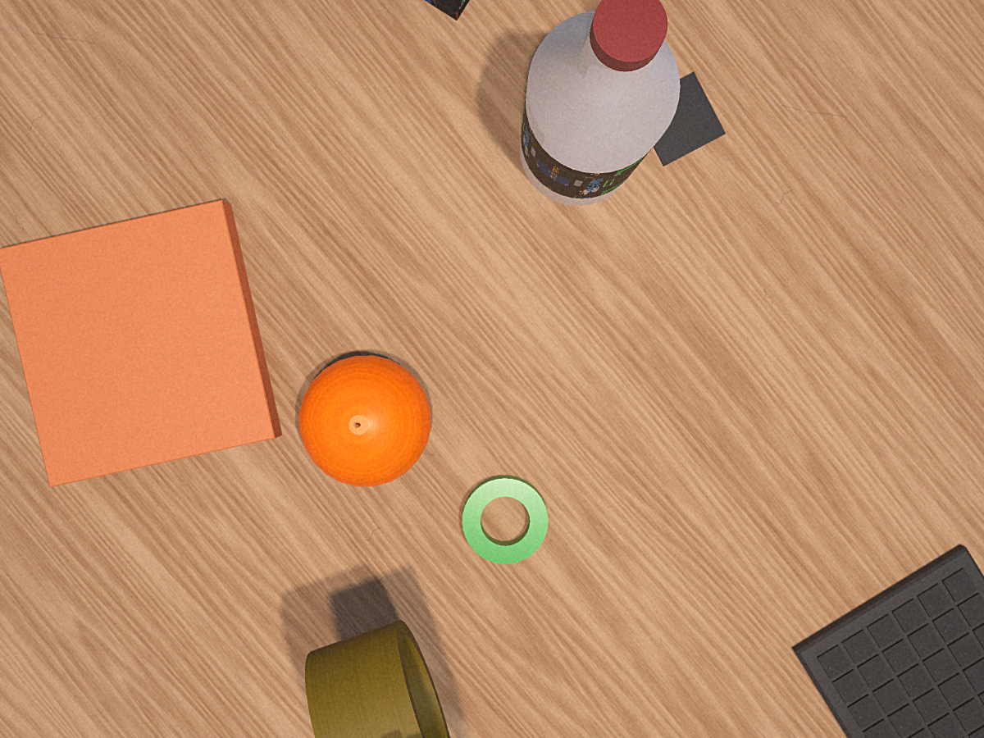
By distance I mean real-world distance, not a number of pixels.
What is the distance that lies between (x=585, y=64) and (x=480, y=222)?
0.861ft

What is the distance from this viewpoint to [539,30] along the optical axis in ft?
2.532

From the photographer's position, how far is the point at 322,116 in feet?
2.537

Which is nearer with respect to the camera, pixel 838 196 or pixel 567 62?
pixel 567 62

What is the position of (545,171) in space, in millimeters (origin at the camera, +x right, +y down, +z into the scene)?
(31, -114, 682)

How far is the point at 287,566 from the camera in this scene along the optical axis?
30.72 inches

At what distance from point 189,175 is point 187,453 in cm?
18.2

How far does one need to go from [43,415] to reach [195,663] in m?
0.191

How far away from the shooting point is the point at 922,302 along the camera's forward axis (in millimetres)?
775

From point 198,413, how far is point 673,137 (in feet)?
1.164

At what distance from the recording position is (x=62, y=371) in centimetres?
75.0

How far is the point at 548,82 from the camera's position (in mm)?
566

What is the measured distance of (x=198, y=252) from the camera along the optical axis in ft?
2.454

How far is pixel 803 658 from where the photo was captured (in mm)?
767

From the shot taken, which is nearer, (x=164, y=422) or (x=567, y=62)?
(x=567, y=62)

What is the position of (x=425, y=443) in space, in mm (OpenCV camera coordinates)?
(-41, 46, 733)
